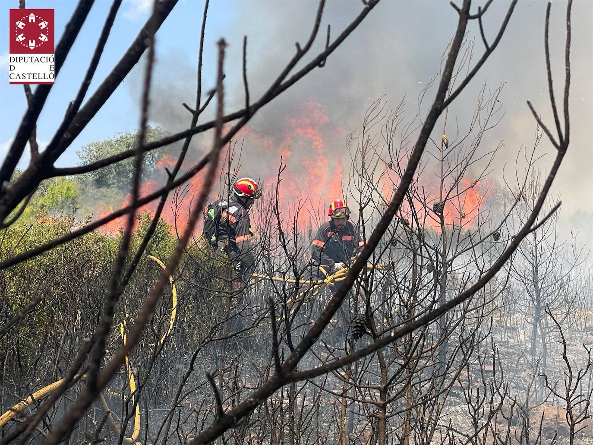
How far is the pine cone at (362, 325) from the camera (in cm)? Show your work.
Edge pixels: (357, 314), (357, 339)
Physical size ≈ 7.5 cm
Size in pixels = 339 − 314 = 25 px
Focal length ≈ 540 px
Depth = focal length × physical size ÷ size in pixels = 540 × 7.5 ÷ 25 = 162.0 cm
